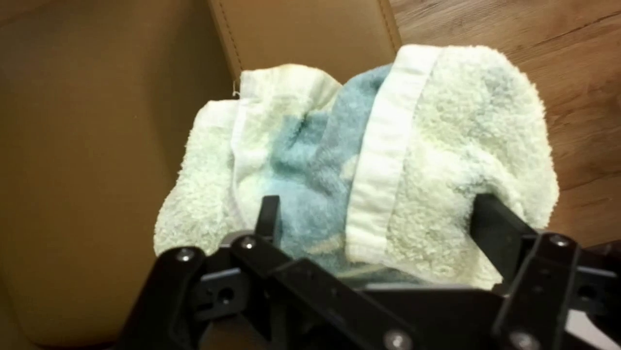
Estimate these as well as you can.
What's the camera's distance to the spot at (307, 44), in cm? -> About 21.5 cm.
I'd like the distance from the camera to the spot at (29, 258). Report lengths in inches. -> About 21.2 in.
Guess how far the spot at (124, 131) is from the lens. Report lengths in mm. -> About 473 mm.
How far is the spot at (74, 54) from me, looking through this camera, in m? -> About 0.478 m.
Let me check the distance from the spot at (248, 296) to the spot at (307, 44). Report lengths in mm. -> About 155 mm.
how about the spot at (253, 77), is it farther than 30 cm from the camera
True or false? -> False.
